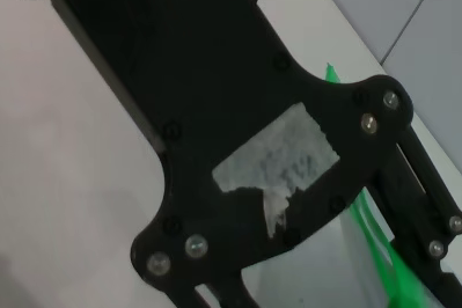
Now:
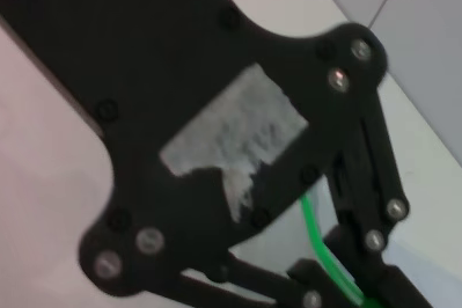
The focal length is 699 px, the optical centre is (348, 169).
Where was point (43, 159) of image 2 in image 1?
[66, 175]
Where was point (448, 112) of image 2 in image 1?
[459, 137]
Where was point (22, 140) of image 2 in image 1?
[47, 157]
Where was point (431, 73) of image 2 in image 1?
[443, 98]
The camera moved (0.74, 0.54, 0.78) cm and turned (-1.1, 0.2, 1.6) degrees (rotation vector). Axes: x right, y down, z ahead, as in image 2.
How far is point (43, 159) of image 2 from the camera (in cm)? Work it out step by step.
Match in image 1: (66, 175)
Lens distortion: small
Corrected for the turn = (66, 175) rotated by (1.1, -0.2, -1.6) degrees = (63, 169)
Disparity in x = 63 - 43 = 20 px
Pixels from centre = 63 - 348 = -285 px
Depth = (focal length * move right - pixels from centre * move ahead) / disparity = (699 * 0.74 - (-285) * 0.78) / 20 = (517.26 - (-222.3)) / 20 = 739.56 / 20 = 37.0 cm
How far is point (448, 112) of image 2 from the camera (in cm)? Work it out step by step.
Match in image 1: (459, 137)
Lens distortion: small
Corrected for the turn = (459, 137) rotated by (1.1, -0.2, -1.6) degrees = (455, 121)
Disparity in y = 121 - 112 = 9 px, too small to triangulate
Estimated depth: about 55.0 cm
